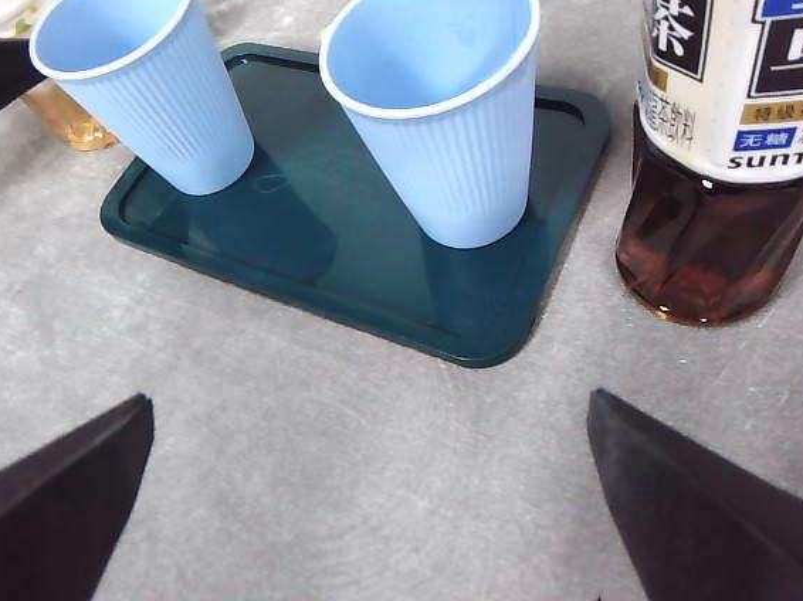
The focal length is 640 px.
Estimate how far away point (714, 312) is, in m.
0.258
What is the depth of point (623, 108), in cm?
33.7
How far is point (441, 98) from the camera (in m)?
0.307
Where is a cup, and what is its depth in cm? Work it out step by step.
Location: (124, 40)
Endpoints: (110, 130), (205, 20)
Size in the image = sqrt((205 - 110)**2 + (130 - 20)**2) = 145 px
True size ~ 7.3 cm
Distance = focal length * true size / size in the image = 640 * 7.3 / 145 = 32.2 cm
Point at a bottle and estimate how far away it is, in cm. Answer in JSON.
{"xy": [720, 210], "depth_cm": 20.3}
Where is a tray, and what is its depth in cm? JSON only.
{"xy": [309, 231], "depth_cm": 34.7}
